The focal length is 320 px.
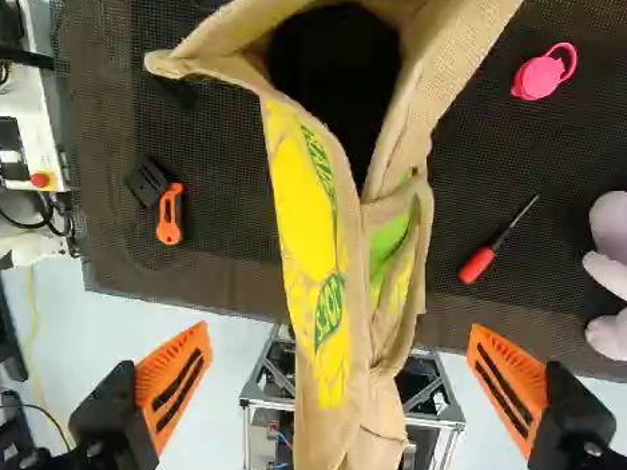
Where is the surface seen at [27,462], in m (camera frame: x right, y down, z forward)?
(-0.091, 0.072, 0.100)

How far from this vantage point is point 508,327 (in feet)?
1.783

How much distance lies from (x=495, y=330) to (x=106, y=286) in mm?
733

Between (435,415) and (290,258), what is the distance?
2.005 feet

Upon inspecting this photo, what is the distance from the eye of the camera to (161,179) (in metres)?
0.531

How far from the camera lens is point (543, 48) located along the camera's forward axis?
1.385 ft

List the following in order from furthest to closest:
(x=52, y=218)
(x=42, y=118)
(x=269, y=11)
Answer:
(x=52, y=218) > (x=42, y=118) > (x=269, y=11)

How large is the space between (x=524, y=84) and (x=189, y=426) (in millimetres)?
1883

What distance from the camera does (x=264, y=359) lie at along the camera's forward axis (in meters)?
0.884

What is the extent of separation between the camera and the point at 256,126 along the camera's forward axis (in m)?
0.503

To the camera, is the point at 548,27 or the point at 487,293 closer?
the point at 548,27

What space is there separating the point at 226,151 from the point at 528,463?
513 mm

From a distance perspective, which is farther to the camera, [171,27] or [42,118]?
[42,118]

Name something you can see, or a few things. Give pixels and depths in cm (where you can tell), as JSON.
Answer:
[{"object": "red screwdriver", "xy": [477, 265], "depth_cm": 49.5}, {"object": "pink lid", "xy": [543, 71], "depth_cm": 40.7}, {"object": "bag", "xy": [334, 277]}]

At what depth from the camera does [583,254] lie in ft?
1.601

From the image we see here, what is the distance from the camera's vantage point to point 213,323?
56.04 inches

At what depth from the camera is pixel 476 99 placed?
45.1 cm

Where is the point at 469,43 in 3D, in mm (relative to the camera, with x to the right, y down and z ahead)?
(81, -99, 167)
